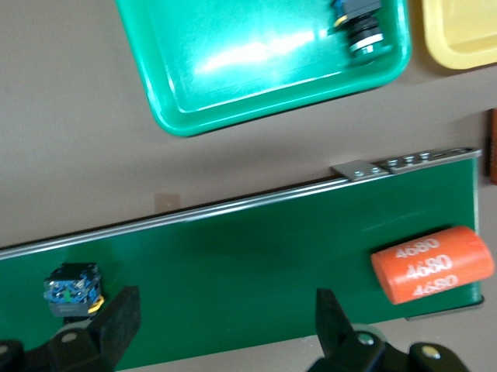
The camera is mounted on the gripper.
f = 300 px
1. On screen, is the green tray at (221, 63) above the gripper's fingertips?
Yes
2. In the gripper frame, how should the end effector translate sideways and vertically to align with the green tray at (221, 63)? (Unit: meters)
Left 0.017 m, up 0.167 m
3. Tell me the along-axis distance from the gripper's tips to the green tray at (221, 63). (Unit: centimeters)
15.9 cm
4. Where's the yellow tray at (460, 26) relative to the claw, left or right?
Right
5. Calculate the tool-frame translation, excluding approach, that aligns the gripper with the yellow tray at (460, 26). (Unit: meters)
Right 0.217 m, up 0.201 m
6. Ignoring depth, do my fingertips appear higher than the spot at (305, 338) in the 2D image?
Yes
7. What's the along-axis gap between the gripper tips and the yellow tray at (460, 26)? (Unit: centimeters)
15.0 cm
